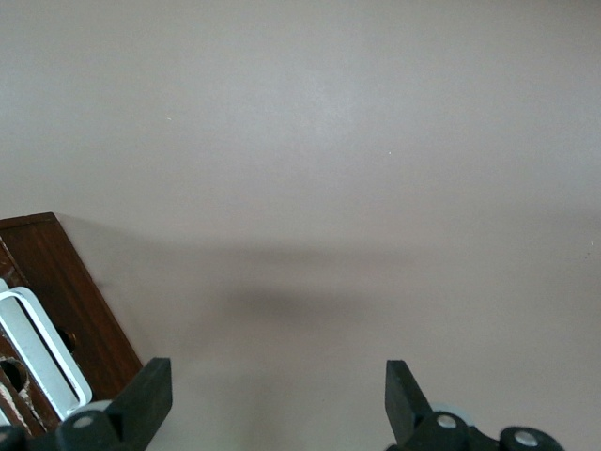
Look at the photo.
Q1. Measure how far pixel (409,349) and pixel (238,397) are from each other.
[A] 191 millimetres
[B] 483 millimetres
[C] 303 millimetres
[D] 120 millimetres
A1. [C] 303 millimetres

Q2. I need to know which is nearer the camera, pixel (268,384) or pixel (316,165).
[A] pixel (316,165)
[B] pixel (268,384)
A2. [A] pixel (316,165)

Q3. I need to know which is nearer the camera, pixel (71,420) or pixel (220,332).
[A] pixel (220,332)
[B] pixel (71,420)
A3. [B] pixel (71,420)

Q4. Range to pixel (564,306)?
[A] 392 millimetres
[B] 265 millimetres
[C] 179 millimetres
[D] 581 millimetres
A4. [D] 581 millimetres

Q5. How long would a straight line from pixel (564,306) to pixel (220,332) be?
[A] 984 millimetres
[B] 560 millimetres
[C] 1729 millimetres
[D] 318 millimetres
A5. [B] 560 millimetres

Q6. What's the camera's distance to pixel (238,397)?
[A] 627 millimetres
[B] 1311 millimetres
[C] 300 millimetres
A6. [A] 627 millimetres

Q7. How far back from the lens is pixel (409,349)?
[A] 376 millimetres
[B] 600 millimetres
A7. [B] 600 millimetres

